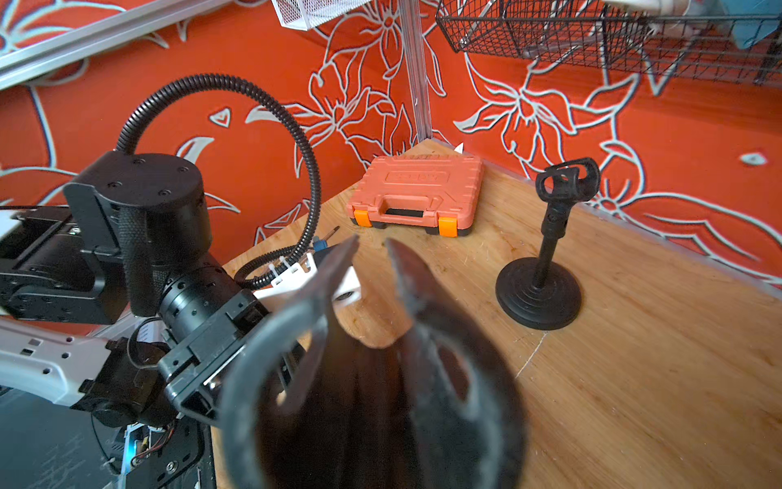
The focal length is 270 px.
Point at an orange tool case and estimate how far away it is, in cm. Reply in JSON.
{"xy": [414, 190], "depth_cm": 57.6}
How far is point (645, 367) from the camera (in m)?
0.332
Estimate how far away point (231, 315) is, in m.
0.181
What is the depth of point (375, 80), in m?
0.705
